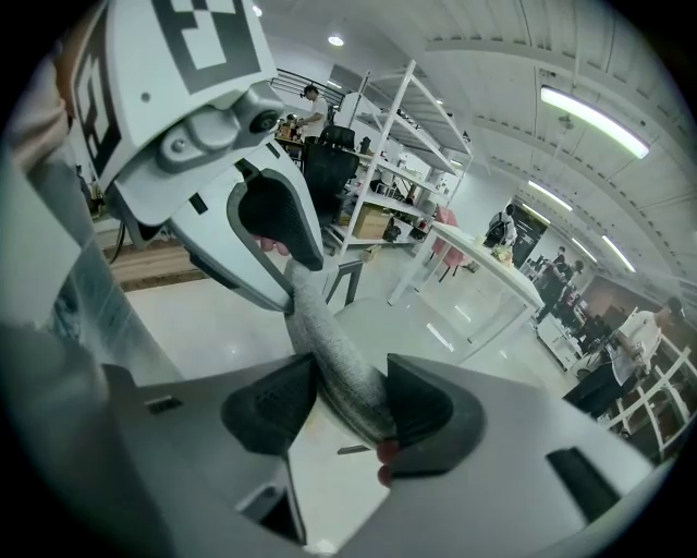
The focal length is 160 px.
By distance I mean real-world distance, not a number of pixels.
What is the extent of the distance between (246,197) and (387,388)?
18.3 centimetres

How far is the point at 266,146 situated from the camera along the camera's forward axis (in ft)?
0.324

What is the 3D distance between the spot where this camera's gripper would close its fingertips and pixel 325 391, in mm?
29

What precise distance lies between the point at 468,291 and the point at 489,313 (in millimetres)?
455

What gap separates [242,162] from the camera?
0.088 m

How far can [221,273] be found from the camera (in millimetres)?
78

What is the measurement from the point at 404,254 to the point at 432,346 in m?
1.562

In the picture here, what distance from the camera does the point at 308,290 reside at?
119 millimetres

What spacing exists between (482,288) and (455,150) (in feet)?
8.324

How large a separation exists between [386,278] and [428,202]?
197.7 centimetres

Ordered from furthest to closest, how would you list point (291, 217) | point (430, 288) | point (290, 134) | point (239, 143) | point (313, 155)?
1. point (290, 134)
2. point (430, 288)
3. point (313, 155)
4. point (291, 217)
5. point (239, 143)

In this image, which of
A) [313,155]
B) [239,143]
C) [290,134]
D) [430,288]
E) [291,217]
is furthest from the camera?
[290,134]

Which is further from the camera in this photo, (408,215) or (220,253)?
(408,215)

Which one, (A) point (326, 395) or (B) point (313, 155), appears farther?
(B) point (313, 155)

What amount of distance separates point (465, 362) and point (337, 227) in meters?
1.887

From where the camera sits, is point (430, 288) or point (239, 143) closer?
point (239, 143)

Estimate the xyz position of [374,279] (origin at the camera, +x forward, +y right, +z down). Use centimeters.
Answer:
(164.8, 24.1, 4.7)

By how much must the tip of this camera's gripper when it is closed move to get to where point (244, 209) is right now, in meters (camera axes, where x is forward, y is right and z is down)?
(0.028, -0.094, -0.115)

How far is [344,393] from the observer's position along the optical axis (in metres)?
0.087

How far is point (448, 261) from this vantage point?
2.005m

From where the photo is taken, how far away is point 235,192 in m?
0.080

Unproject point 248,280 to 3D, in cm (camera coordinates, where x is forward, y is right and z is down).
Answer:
(8.8, -6.0, 0.3)

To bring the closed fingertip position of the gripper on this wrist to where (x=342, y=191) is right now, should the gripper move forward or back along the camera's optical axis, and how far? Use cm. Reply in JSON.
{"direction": "forward", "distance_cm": 137.3}

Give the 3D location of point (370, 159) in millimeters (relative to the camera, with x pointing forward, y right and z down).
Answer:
(1304, 186, -1045)

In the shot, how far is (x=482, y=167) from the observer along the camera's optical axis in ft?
13.053

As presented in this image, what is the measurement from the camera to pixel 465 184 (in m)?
4.720

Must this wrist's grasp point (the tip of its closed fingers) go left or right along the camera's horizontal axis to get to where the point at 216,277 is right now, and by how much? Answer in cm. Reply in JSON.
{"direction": "left", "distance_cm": 7.4}
